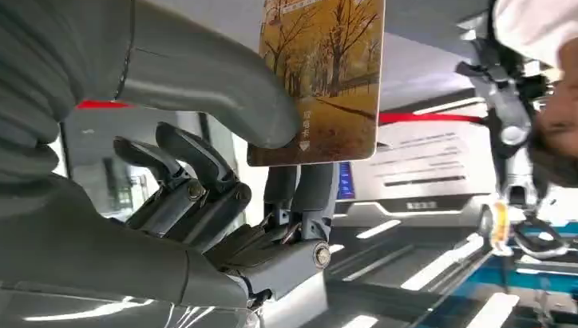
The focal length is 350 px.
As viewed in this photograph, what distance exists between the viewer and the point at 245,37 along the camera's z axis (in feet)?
8.972

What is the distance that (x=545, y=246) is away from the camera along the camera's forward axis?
1698 millimetres

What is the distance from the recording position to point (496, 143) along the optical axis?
161.8 centimetres

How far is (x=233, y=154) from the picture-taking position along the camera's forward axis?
350.8 centimetres

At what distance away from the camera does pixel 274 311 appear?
144.92 inches

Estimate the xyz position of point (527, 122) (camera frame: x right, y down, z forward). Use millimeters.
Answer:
(1053, -185, 1492)

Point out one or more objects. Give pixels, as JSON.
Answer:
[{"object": "card", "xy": [321, 70]}]

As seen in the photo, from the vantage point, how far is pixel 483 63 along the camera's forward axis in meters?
1.604

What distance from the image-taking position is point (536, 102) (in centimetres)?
159.0

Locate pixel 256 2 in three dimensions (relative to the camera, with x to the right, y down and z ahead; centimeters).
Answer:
(-20.2, -101.9, 221.2)

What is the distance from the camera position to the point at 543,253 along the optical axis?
5.497 feet
